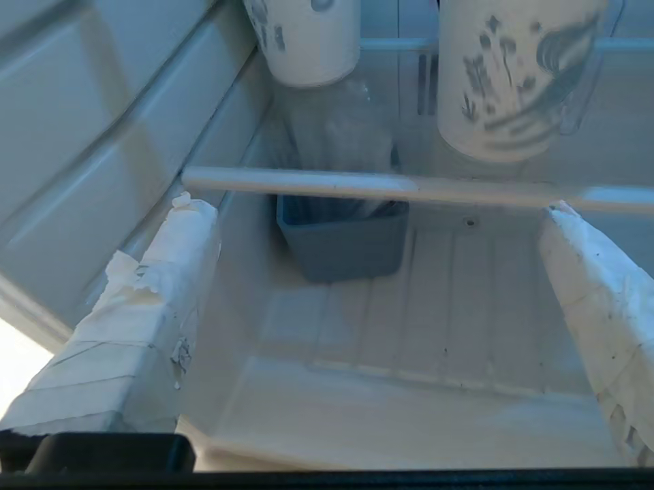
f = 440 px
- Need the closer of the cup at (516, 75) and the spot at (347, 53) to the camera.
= cup at (516, 75)
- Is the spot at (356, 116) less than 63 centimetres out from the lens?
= yep
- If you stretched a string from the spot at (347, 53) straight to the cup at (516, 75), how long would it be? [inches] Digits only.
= 4.3
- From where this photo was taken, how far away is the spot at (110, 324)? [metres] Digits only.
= 0.084
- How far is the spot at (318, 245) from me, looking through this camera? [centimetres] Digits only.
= 30.2
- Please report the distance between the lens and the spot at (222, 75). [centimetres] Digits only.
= 23.5
